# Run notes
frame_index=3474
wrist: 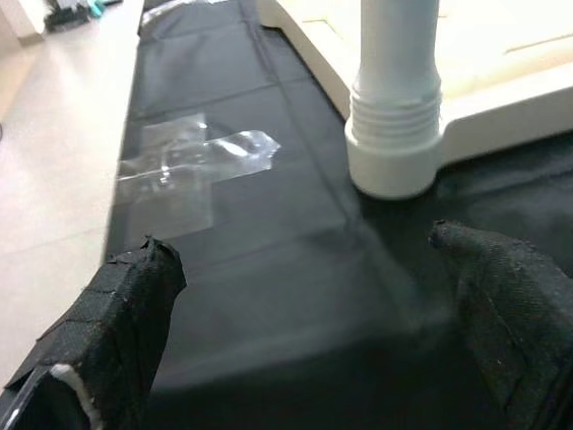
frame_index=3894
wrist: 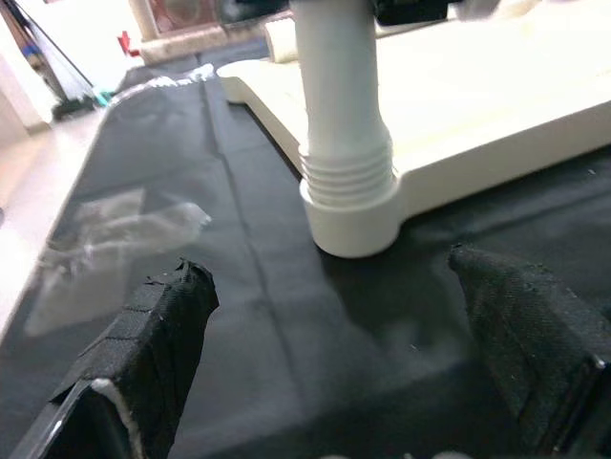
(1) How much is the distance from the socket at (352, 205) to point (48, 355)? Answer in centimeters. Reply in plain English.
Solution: Measured in 3D, the distance from the socket at (352, 205) to point (48, 355) is 17 centimeters.
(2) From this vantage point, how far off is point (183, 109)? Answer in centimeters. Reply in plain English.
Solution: Relative to the camera, point (183, 109) sits at a depth of 49 centimeters.
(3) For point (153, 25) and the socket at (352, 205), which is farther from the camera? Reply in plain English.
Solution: Of the two, point (153, 25) and the socket at (352, 205), the farther is point (153, 25).
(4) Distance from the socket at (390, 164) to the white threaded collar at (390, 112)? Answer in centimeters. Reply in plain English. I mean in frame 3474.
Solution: Between the white threaded collar at (390, 112) and the socket at (390, 164), the distance is 3 centimeters.
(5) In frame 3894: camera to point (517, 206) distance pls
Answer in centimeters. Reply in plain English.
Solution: From where the picture was taken, point (517, 206) is about 22 centimeters away.
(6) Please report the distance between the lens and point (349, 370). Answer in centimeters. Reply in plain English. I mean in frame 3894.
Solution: The camera is separated from point (349, 370) by 16 centimeters.
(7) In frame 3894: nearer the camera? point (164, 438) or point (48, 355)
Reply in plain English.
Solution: Of point (164, 438) and point (48, 355), nearest the camera position is point (164, 438).
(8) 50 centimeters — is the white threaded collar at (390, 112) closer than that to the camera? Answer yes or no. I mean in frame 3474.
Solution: yes
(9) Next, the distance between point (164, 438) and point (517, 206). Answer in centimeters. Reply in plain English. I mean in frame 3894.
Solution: Going straight from point (164, 438) to point (517, 206) covers 22 centimeters.
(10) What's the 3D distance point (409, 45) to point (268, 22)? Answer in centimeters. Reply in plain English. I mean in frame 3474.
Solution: As the crow flies, point (409, 45) to point (268, 22) is 34 centimeters.
